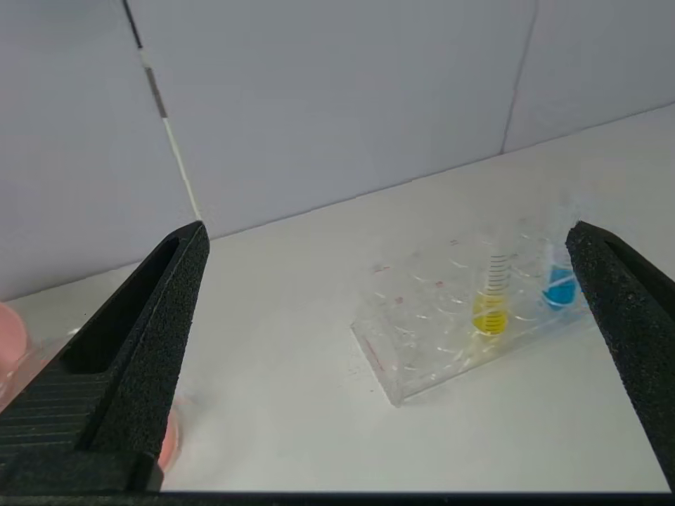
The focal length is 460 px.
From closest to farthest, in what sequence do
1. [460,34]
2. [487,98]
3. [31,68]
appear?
[31,68] → [460,34] → [487,98]

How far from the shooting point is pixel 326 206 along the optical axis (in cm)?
55.3

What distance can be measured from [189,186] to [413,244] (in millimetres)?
243

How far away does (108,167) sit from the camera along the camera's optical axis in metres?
0.419

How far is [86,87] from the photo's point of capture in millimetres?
368

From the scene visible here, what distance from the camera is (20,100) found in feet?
1.168

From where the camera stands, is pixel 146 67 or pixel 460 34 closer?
pixel 146 67

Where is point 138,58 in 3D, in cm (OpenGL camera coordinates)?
(-16.1, 15.8, -37.0)

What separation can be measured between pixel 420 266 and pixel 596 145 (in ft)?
1.161

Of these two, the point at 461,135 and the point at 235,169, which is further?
the point at 461,135

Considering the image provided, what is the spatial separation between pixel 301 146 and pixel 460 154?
0.724ft

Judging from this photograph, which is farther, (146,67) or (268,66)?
(268,66)

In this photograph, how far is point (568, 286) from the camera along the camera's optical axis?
1.259 feet

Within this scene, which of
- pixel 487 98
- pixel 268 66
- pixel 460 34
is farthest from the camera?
pixel 487 98

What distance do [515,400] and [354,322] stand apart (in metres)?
0.152

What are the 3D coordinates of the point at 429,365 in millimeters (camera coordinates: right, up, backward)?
(78, -95, -378)

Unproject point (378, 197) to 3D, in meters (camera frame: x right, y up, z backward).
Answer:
(0.052, 0.069, -0.560)

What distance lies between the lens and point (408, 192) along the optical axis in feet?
1.841

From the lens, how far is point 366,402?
374mm

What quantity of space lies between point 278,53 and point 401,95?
5.81 inches

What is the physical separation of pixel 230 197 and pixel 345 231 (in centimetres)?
13.2

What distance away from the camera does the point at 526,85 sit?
54.8 centimetres

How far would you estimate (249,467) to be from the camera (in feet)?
1.123
